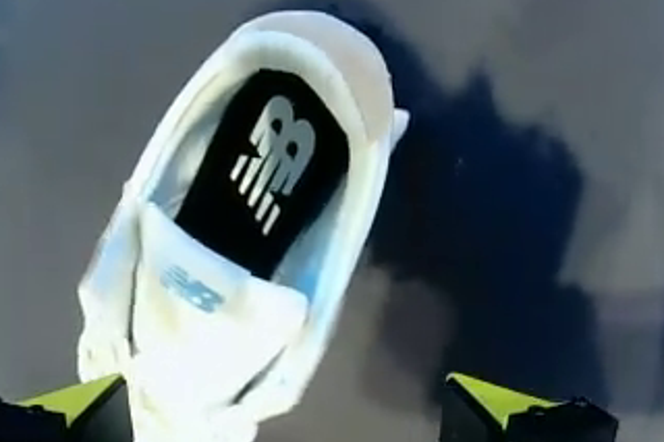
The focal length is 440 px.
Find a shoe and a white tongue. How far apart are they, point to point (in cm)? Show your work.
Shoe: pixel (235, 237), depth ≈ 20.4 cm
White tongue: pixel (212, 324), depth ≈ 14.7 cm
Difference across the image ≈ 2.7 cm
Depth difference = 20.4 - 14.7 = 5.7 cm
Straight-line distance = sqrt(difference across the image^2 + depth difference^2) = sqrt(2.7^2 + 5.7^2) = 6.3 cm
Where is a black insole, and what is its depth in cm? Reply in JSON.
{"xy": [277, 158], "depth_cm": 19.4}
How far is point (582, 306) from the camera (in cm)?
23.3
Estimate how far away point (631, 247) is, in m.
0.222
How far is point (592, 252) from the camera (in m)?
0.226
